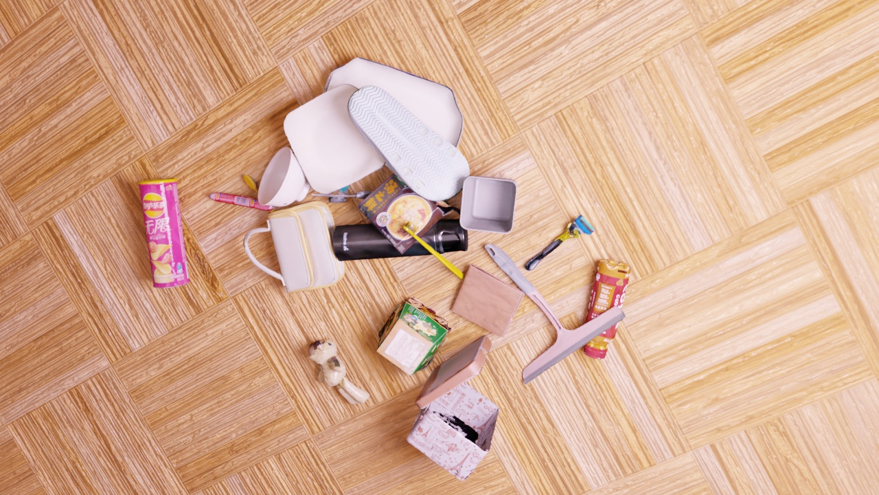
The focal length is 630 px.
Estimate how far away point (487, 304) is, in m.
1.152
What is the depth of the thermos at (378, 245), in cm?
116.7
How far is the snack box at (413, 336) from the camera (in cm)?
117.3
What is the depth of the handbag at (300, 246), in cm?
119.8
